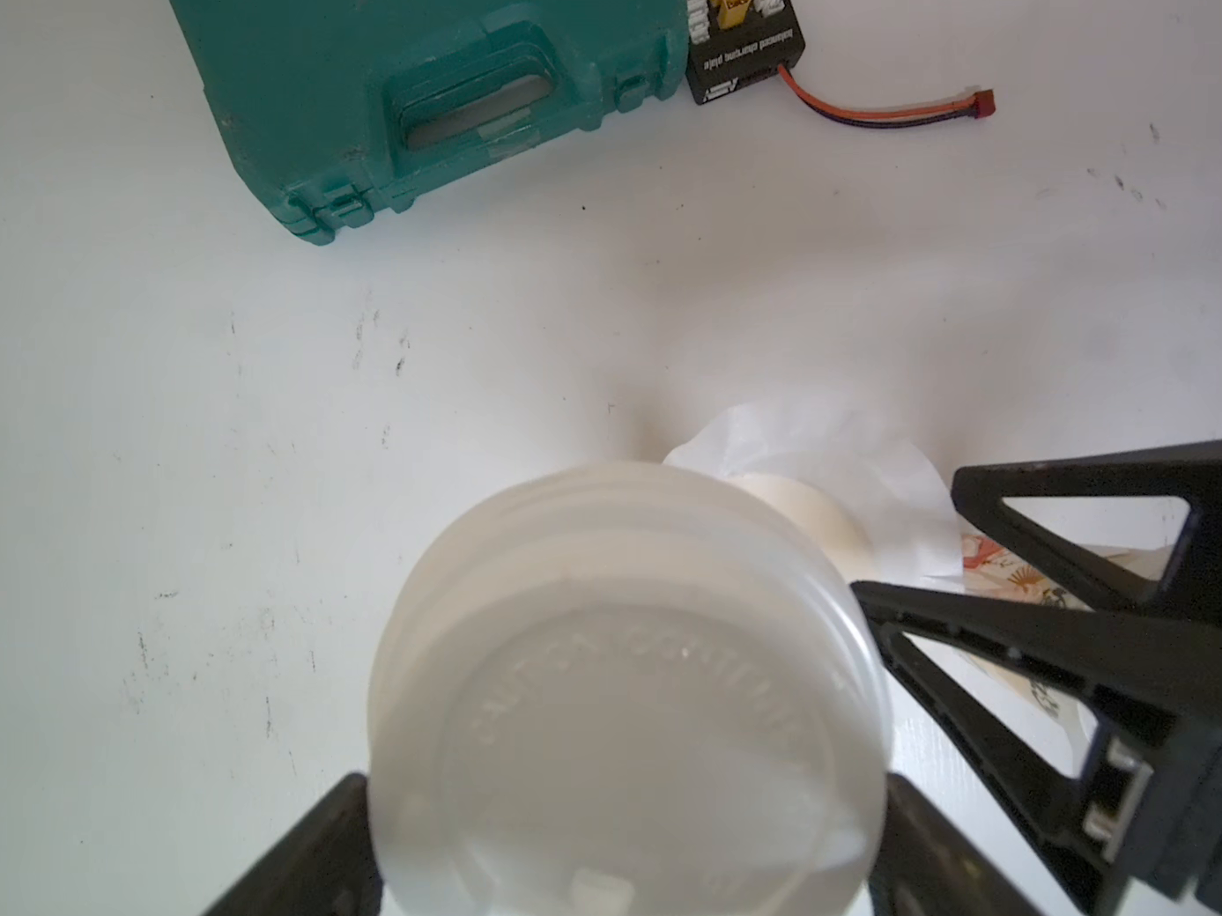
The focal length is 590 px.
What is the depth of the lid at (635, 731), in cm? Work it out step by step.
Actual span: about 7.2 cm
Edges: (370, 734), (887, 729)
Apparent span = sqrt((887 - 370)^2 + (734 - 729)^2) = 517 px
Depth = focal length * actual span / apparent span = 590 * 7.2 / 517 = 8.2 cm
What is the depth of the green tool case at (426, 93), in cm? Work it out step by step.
Actual span: about 23.9 cm
Edges: (205, 93), (673, 93)
Apparent span = 673 - 205 = 468 px
Depth = focal length * actual span / apparent span = 590 * 23.9 / 468 = 30.1 cm
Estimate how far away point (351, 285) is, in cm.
34.8
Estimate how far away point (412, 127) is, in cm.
31.2
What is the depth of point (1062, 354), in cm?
37.6
